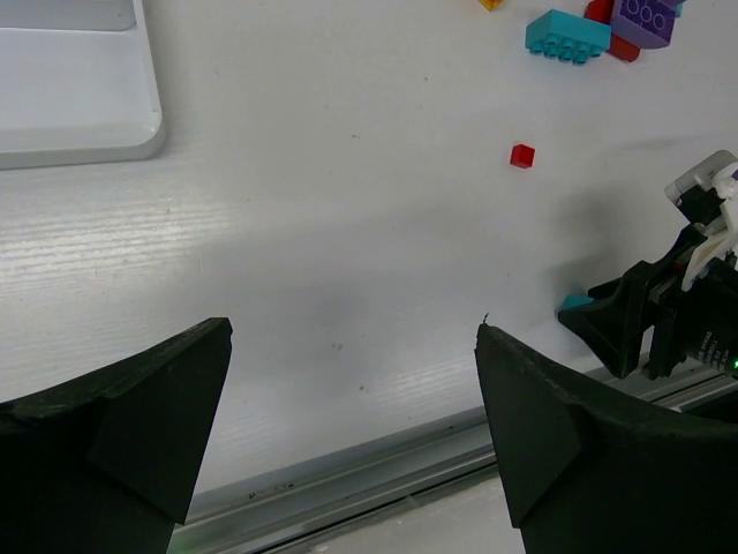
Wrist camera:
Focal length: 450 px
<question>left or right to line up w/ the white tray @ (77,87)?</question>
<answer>left</answer>
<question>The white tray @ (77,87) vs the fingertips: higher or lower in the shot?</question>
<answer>Higher</answer>
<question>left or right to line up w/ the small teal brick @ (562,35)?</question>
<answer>right</answer>
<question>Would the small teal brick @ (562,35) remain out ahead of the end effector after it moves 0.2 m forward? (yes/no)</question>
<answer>Yes</answer>
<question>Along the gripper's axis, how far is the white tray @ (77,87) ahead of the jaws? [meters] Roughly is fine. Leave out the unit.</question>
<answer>0.18</answer>
